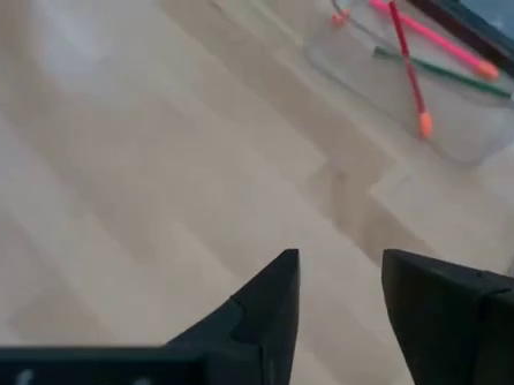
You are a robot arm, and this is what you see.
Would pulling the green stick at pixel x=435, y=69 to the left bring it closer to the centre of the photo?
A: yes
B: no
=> A
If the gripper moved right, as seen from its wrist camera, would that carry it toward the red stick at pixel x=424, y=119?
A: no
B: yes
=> B
